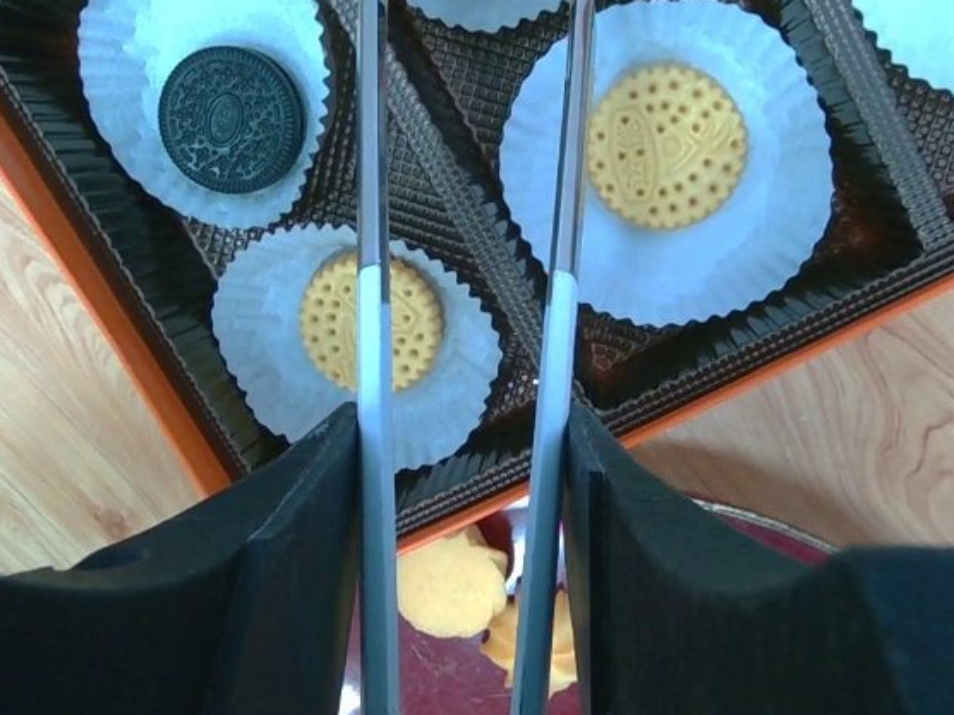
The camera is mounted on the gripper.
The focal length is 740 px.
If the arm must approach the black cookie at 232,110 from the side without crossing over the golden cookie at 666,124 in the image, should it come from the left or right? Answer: left
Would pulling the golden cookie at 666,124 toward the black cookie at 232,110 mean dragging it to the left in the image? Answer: yes
